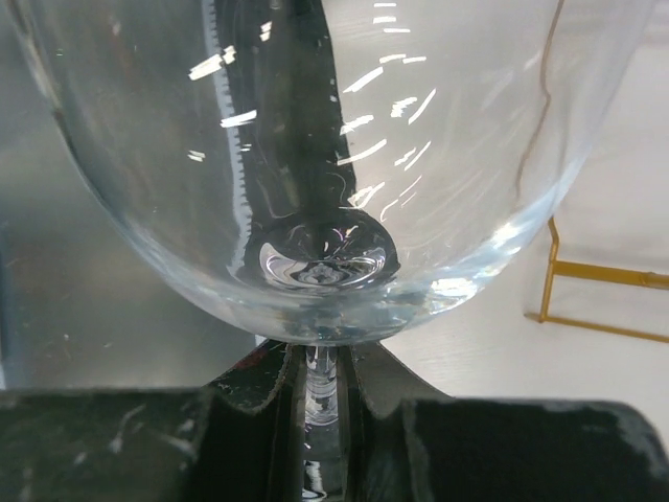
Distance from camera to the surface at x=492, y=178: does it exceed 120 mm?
Yep.
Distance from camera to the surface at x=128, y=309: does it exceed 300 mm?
Yep.
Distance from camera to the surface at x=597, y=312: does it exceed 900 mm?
Nope.
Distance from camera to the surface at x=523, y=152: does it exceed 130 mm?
Yep.
